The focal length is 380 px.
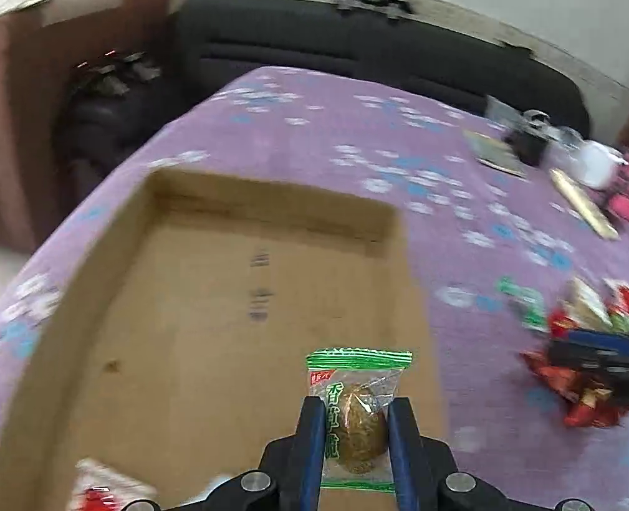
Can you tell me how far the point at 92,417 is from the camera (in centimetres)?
16.8

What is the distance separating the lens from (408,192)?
39.1 centimetres

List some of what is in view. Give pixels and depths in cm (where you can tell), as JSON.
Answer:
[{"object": "red-and-white packet", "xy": [94, 503], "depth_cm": 12.5}, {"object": "open cardboard box", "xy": [209, 352], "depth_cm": 21.2}, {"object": "clear green-edged snack packet", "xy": [358, 415]}]

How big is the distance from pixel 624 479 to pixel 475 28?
69.21 inches

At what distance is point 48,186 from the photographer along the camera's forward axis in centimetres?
111.8

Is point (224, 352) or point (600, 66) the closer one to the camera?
point (224, 352)

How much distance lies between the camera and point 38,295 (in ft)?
0.706

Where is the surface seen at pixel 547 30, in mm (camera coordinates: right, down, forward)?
(1007, -1088, 1294)

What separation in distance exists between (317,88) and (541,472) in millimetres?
621

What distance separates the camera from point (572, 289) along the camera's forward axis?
0.307 m

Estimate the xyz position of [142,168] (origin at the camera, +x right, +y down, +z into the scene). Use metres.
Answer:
(-0.169, -0.089, 0.344)

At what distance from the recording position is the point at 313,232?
0.309 meters

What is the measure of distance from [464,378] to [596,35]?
1.951m

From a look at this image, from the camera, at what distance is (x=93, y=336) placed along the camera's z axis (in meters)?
0.206

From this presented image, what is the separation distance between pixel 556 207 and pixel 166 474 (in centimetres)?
53.8

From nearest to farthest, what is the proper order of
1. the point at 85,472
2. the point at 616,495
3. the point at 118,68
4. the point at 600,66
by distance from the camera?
1. the point at 85,472
2. the point at 616,495
3. the point at 118,68
4. the point at 600,66

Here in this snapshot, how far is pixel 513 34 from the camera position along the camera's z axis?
4.432 ft

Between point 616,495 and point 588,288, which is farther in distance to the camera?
point 588,288
